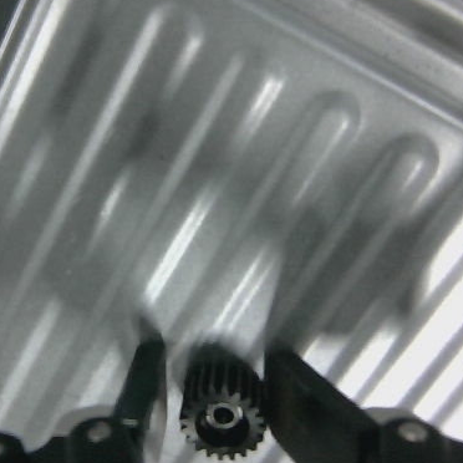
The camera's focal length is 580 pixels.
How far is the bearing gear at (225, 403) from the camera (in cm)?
13.9
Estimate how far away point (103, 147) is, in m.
0.136
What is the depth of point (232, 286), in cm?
14.3
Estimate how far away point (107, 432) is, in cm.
10.5
